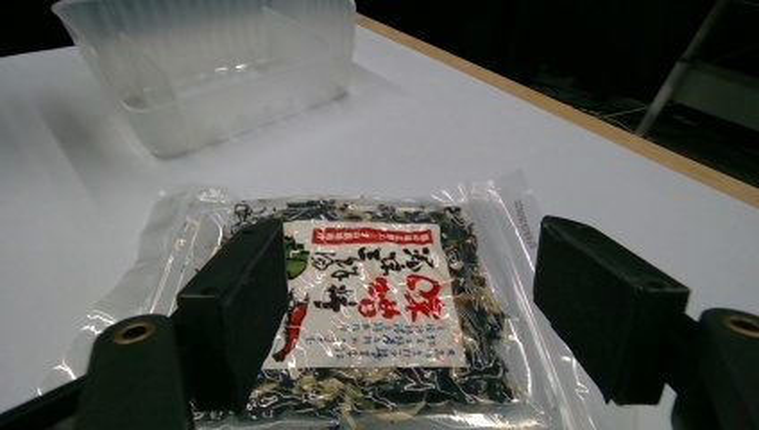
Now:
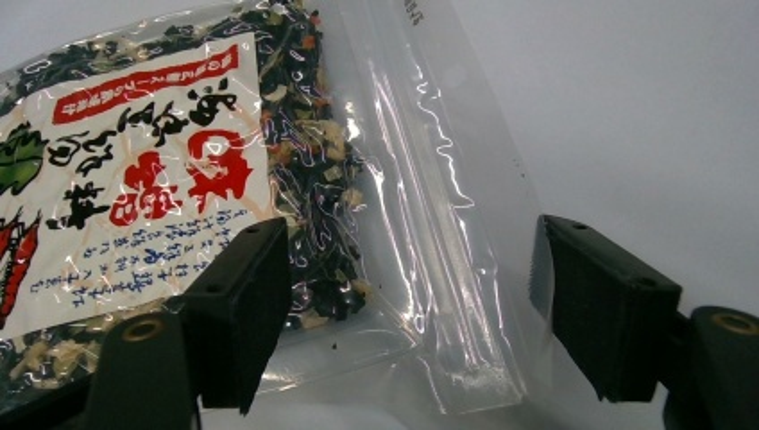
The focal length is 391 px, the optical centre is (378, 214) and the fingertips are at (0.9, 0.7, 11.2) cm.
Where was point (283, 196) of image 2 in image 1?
[465, 325]
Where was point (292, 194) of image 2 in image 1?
[470, 325]
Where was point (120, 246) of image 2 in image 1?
[366, 329]
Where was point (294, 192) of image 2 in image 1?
[471, 324]
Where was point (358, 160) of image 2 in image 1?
[507, 315]
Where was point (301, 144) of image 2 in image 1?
[472, 298]
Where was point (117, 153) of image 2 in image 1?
[361, 272]
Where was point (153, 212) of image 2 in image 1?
[385, 314]
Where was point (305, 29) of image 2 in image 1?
[467, 232]
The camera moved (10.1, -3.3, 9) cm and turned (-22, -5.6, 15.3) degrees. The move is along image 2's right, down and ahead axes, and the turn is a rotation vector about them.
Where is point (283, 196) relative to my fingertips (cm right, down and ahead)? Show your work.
In image 1: (465, 325)
Lens distortion: small
Without the rotation = (465, 325) rotated by (22, 5.6, -15.3) degrees = (510, 142)
Shift in x = 510 - 283 = 227 px
Pixels from centre = 510 - 378 = 132 px
Depth = (focal length × move right - pixels from centre × move ahead) / shift = (391 × 10.1 - 132 × 9) / 227 = (3949.1 - 1188) / 227 = 2761.1 / 227 = 12.2 cm
Right of the camera = (x - centre x) × depth / focal length = (283 - 378) × 12.2 / 391 = -3.0 cm
Down from the camera = (y - centre y) × depth / focal length = (196 - 214) × 12.2 / 391 = -0.6 cm
Offset = (right, down, depth) - fingertips = (-3.0, -0.6, 12.2) - (0.9, 0.7, 11.2) = (-3.9, -1.3, 1.0) cm
Between the fingers? maybe
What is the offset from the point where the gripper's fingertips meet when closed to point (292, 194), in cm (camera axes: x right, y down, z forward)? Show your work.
In image 1: (470, 325)
Lens distortion: small
Without the rotation = (470, 325) rotated by (22, 5.6, -15.3) degrees = (515, 141)
Shift in x = 515 - 292 = 223 px
Pixels from centre = 515 - 378 = 137 px
Depth = (focal length × move right - pixels from centre × move ahead) / shift = (391 × 10.1 - 137 × 9) / 223 = (3949.1 - 1233) / 223 = 2716.1 / 223 = 12.2 cm
Right of the camera = (x - centre x) × depth / focal length = (292 - 378) × 12.2 / 391 = -2.7 cm
Down from the camera = (y - centre y) × depth / focal length = (194 - 214) × 12.2 / 391 = -0.6 cm
Offset = (right, down, depth) - fingertips = (-2.7, -0.6, 12.2) - (0.9, 0.7, 11.2) = (-3.6, -1.3, 1.0) cm
Between the fingers? maybe
